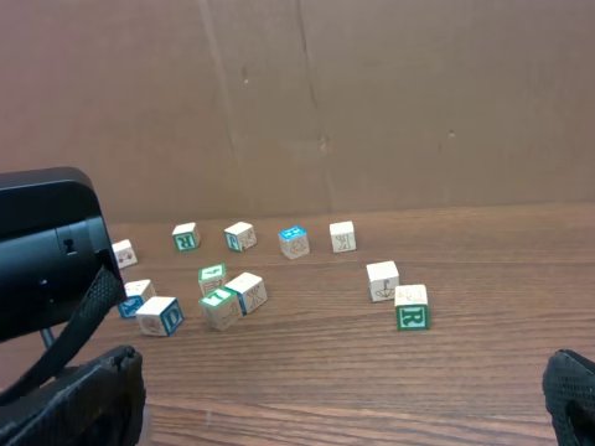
[request] If a bug swapped left and right in a detector, which object would it wrongly call the left one, the blue-marked cube at pixel (160, 316) or the teal-lettered cube at pixel (410, 292)?
[reply] the teal-lettered cube
[request] For a grab at the centre of this view, which way would the grab be too far relative to the blue-marked cube at pixel (160, 316), right or left?
[reply] right
